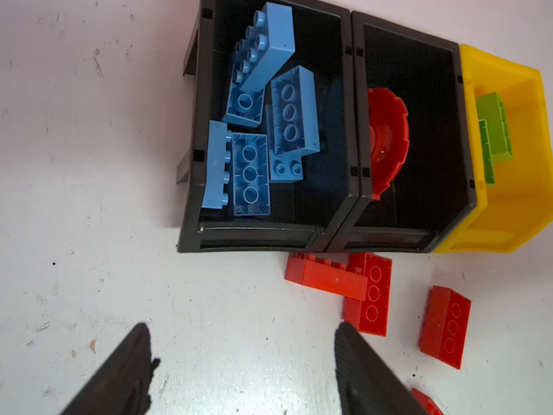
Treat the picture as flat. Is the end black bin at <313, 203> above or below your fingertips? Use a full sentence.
The end black bin at <313, 203> appears above the fingertips in the picture.
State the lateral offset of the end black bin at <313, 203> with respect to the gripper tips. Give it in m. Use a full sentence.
The lateral move that lines the hand up with the end black bin at <313, 203> is 0.061 meters right.
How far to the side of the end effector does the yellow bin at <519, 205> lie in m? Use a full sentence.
Centering the tool tip on the yellow bin at <519, 205> calls for a sideways translation of 0.299 meters right.
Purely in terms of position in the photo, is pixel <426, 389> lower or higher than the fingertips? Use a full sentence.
Pixel <426, 389> is lower in the photo.
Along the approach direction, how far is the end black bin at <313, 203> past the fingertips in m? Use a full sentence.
Counting only the direction the gripper points, the end black bin at <313, 203> is ahead of the jaw tips by 0.151 meters.
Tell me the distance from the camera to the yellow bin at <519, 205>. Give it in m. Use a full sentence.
The photo places the yellow bin at <519, 205> at a depth of 0.323 meters.
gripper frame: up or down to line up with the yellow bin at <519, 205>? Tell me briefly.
Go down.
